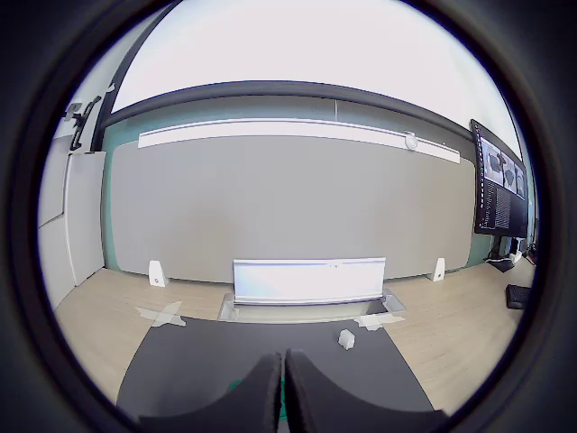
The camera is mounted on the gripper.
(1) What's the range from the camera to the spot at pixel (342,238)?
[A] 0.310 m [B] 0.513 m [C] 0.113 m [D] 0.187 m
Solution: B
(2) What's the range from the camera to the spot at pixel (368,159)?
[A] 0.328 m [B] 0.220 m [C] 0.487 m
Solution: C
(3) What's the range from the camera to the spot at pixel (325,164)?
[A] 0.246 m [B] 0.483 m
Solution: B
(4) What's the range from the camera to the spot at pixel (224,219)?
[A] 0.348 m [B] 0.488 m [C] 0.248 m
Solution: B
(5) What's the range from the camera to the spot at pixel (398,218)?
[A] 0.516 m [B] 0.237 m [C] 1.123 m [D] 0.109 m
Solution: A
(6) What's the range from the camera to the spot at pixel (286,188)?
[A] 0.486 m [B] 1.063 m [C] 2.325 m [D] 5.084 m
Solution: A
